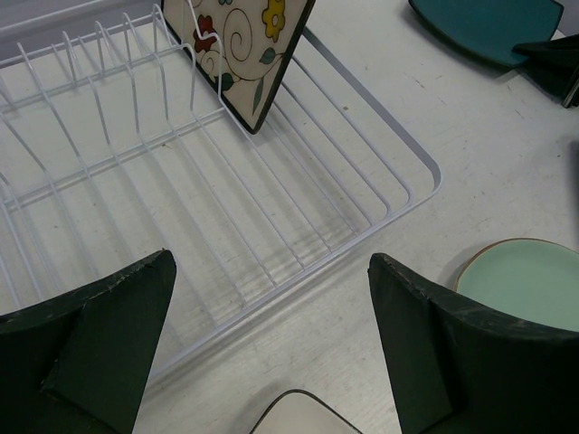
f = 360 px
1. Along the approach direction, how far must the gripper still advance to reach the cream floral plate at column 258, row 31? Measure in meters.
~0.245 meters.
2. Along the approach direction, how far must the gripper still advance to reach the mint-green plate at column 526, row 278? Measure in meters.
~0.096 meters.
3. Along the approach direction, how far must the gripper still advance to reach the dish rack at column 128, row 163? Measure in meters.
~0.181 meters.
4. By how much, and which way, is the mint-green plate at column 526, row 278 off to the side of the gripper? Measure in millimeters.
Right: 245 millimeters.
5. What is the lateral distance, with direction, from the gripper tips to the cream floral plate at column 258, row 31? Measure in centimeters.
Left: 1.8 centimeters.
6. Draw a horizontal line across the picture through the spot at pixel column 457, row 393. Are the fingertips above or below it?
Above.
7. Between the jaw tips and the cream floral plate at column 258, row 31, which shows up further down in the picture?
The jaw tips.
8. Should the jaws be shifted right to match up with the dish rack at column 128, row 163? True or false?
False.
